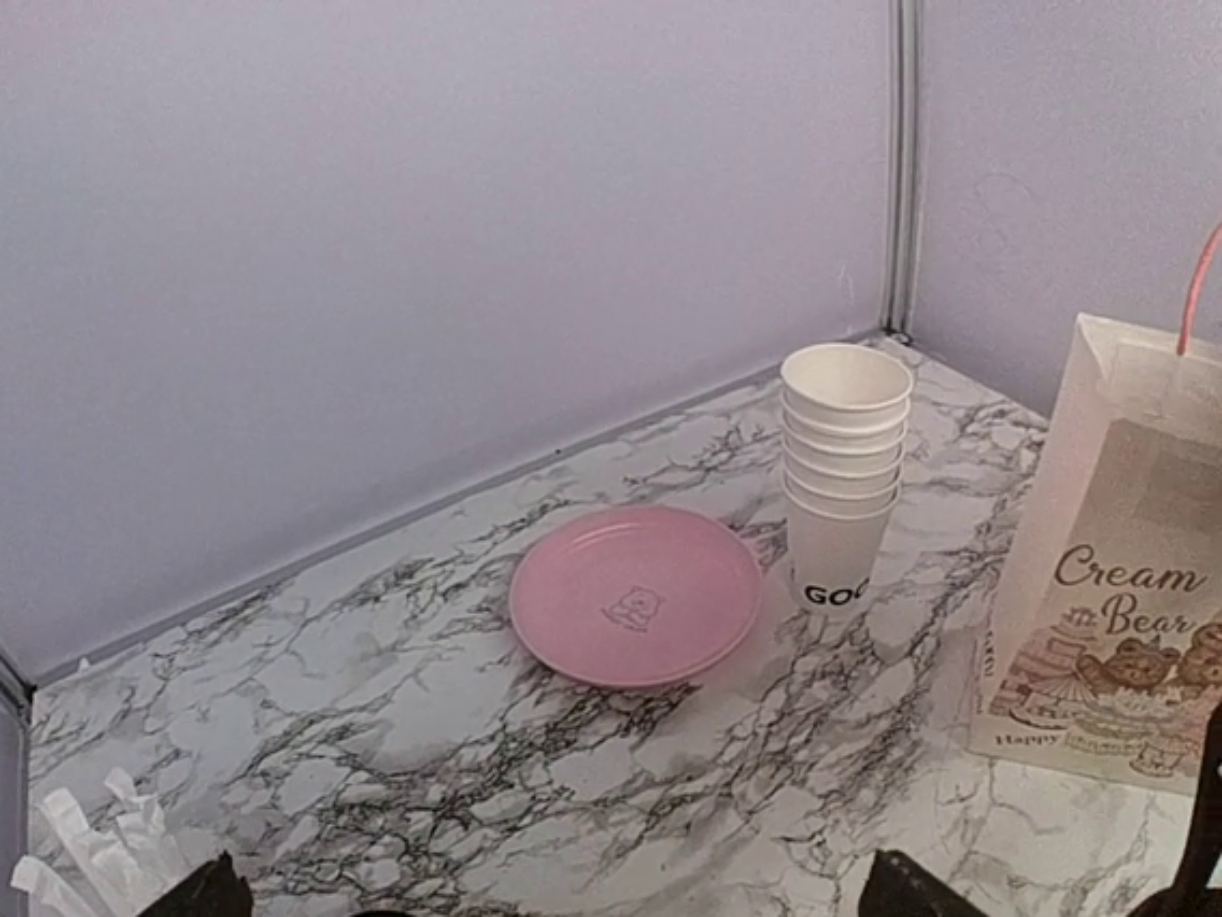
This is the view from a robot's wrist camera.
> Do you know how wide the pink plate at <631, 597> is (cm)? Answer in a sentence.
Measured across, the pink plate at <631, 597> comes to 19.7 centimetres.
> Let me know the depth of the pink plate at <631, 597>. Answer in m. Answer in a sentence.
In this image, the depth of the pink plate at <631, 597> is roughly 0.582 metres.
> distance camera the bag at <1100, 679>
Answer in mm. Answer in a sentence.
The depth of the bag at <1100, 679> is 331 millimetres.
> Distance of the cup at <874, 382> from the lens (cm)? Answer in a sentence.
Along the camera's viewing axis, the cup at <874, 382> is 45.1 centimetres out.
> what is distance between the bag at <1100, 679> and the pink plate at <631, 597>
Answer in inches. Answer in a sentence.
In the real scene, the bag at <1100, 679> and the pink plate at <631, 597> are separated by 14.1 inches, point to point.
